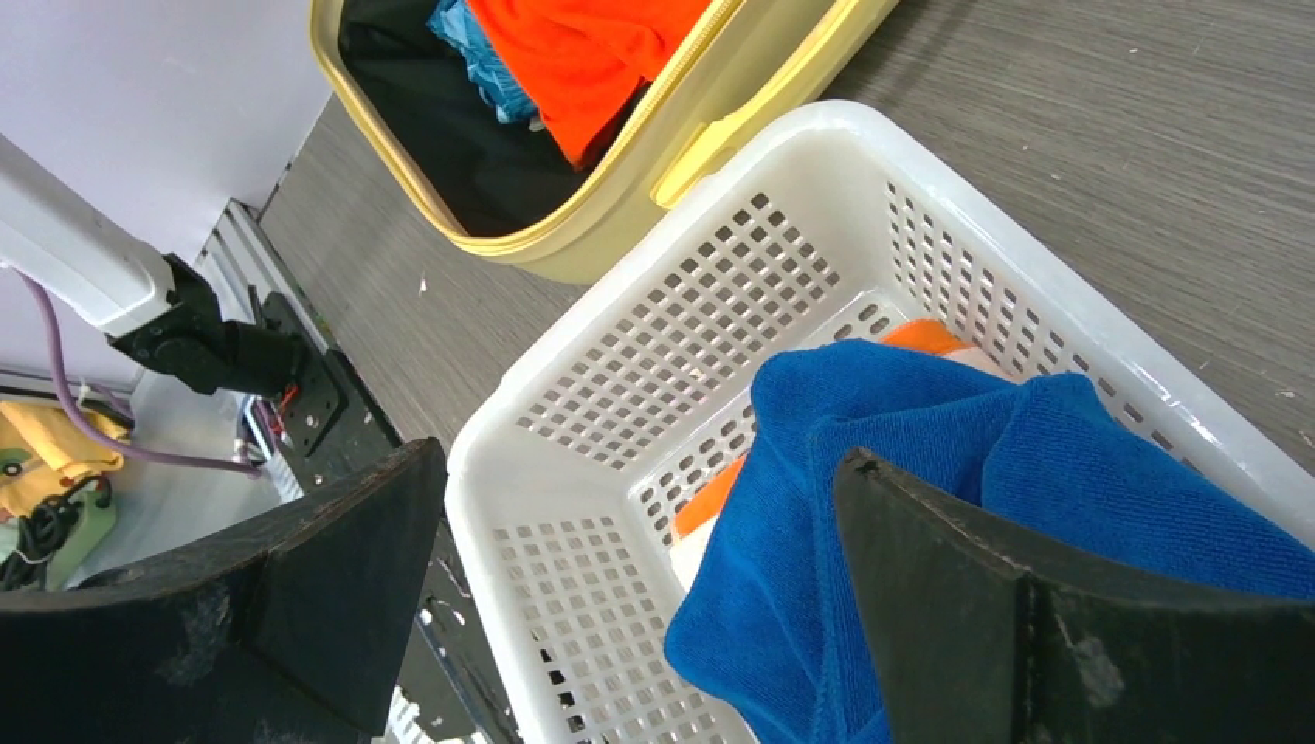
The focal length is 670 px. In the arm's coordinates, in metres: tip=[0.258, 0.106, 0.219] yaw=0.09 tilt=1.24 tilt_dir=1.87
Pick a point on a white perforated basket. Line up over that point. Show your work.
White perforated basket: at (833, 241)
Where the gripper would land: (806, 512)
Error right in the picture ≈ 0.009 m
Error up in the picture ≈ 0.129 m
Picture right, in the arm's axes = (cos(yaw), sin(yaw)) = (cos(0.09), sin(0.09)) = (0.996, 0.090)
Picture up, in the arm's axes = (-sin(yaw), cos(yaw)) = (-0.090, 0.996)
Move = error right × picture right + error up × picture up = 0.009 × (0.996, 0.090) + 0.129 × (-0.090, 0.996) = (-0.003, 0.129) m
Target = tip + move = (0.258, 0.106) + (-0.003, 0.129) = (0.255, 0.235) m
Distance to move = √((-0.003)² + 0.129²) = 0.129 m
Lined up to begin with (within 0.02 m)? 0.129 ≥ 0.02, so no
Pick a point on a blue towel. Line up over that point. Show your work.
Blue towel: at (1021, 448)
Where the gripper would land: (806, 512)
Error right in the picture ≈ 0.073 m
Error up in the picture ≈ 0.008 m
Picture right, in the arm's axes = (cos(yaw), sin(yaw)) = (cos(0.09), sin(0.09)) = (0.996, 0.090)
Picture up, in the arm's axes = (-sin(yaw), cos(yaw)) = (-0.090, 0.996)
Move = error right × picture right + error up × picture up = 0.073 × (0.996, 0.090) + 0.008 × (-0.090, 0.996) = (0.072, 0.015) m
Target = tip + move = (0.258, 0.106) + (0.072, 0.015) = (0.330, 0.121) m
Distance to move = √(0.072² + 0.015²) = 0.074 m
Lined up to begin with (within 0.02 m)? 0.074 ≥ 0.02, so no
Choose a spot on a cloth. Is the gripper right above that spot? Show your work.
Cloth: at (582, 47)
Where the gripper would land: (806, 512)
Error right in the picture ≈ -0.134 m
Error up in the picture ≈ 0.303 m
Picture right, in the arm's axes = (cos(yaw), sin(yaw)) = (cos(0.09), sin(0.09)) = (0.996, 0.090)
Picture up, in the arm's axes = (-sin(yaw), cos(yaw)) = (-0.090, 0.996)
Move = error right × picture right + error up × picture up = -0.134 × (0.996, 0.090) + 0.303 × (-0.090, 0.996) = (-0.161, 0.290) m
Target = tip + move = (0.258, 0.106) + (-0.161, 0.290) = (0.097, 0.396) m
Distance to move = √((-0.161)² + 0.290²) = 0.332 m
Lined up (within 0.02 m)? 0.332 ≥ 0.02, so no
